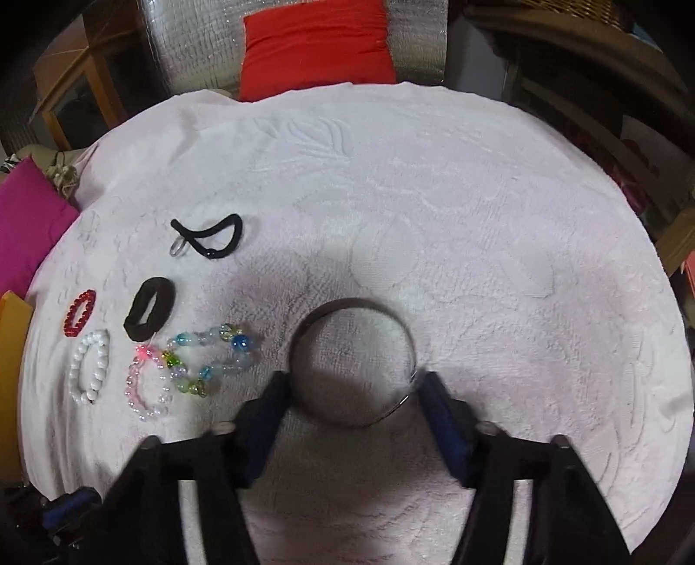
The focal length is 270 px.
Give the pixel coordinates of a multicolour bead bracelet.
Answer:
(213, 356)

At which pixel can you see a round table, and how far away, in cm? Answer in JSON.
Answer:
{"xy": [478, 217], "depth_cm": 16.9}

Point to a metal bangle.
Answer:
(352, 360)

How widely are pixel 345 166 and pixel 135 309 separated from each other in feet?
0.660

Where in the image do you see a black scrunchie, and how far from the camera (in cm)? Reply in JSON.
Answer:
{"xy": [150, 308], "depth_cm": 15.3}

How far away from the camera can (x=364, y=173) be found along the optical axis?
0.197m

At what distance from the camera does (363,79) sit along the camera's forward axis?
470 mm

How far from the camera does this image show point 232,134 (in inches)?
11.46

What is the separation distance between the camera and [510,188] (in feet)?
0.612

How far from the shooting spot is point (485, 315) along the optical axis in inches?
5.33

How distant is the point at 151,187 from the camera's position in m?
0.252

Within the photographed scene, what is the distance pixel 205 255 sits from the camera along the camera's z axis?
0.165 metres

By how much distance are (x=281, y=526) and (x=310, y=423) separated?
0.056 m

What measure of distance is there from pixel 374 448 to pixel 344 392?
1.18 inches

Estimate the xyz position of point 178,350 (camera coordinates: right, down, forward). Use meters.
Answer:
(-0.104, 0.027, 0.135)

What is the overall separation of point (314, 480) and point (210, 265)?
147mm

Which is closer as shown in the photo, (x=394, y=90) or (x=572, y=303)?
(x=572, y=303)

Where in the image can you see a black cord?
(213,239)

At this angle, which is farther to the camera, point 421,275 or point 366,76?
point 366,76

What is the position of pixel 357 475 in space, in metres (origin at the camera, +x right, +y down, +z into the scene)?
(0.003, 0.075, 0.102)

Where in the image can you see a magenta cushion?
(31, 217)

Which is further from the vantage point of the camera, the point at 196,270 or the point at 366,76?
the point at 366,76

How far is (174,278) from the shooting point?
16.2 cm
